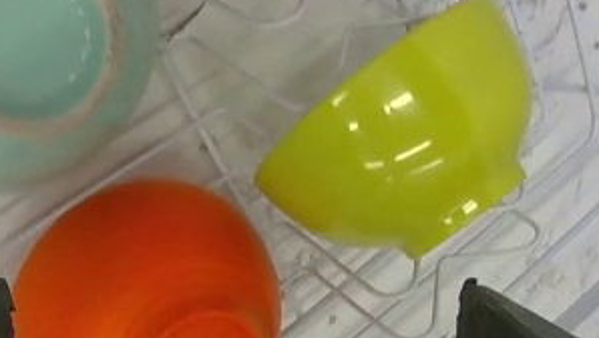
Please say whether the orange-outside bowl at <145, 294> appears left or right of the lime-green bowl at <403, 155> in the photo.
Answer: left
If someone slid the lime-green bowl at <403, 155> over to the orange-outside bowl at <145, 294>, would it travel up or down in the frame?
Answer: down
